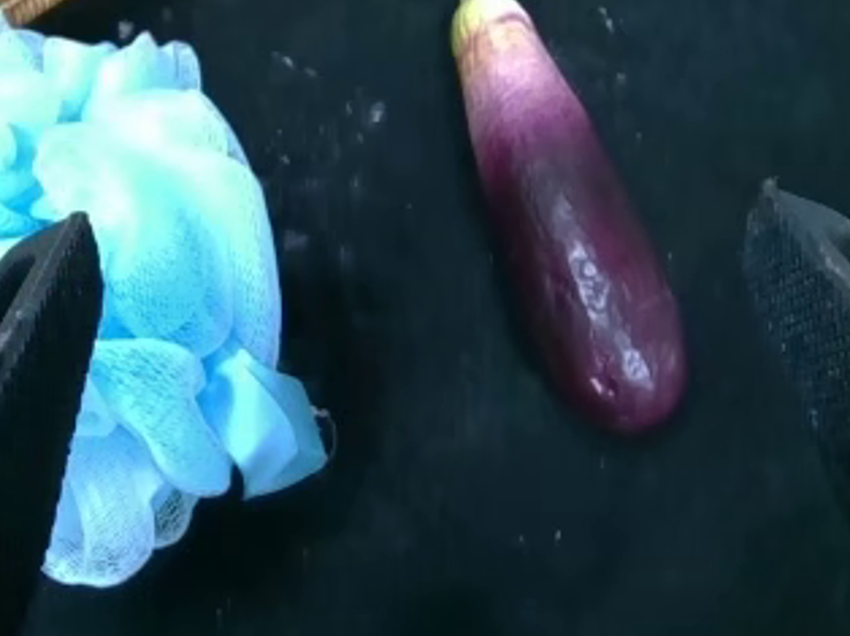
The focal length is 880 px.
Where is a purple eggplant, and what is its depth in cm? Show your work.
Pixel: (594, 290)
Edges: (495, 225), (614, 173)
Span in the image = sqrt((614 - 495)^2 + (225 - 173)^2) = 130 px
Physical span ≈ 3.9 cm
Distance = focal length * physical span / span in the image = 880 * 3.9 / 130 = 26.4 cm
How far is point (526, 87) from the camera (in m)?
0.276
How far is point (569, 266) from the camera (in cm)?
25.5
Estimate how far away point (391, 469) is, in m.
0.258
